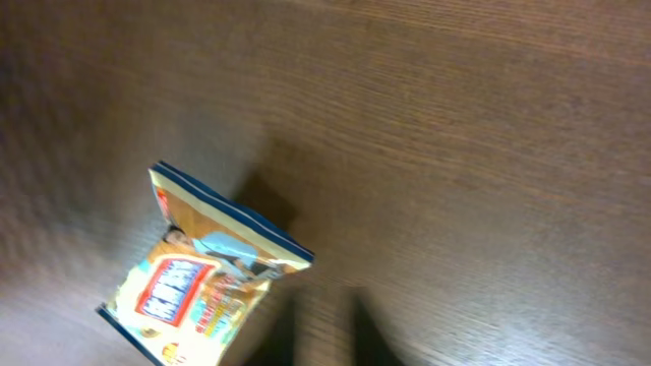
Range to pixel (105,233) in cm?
35.0 centimeters
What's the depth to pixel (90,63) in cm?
32.7 centimeters
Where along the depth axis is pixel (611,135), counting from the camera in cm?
21.9 centimeters
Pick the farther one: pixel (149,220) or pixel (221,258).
pixel (149,220)
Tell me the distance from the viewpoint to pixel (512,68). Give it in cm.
23.0 centimeters
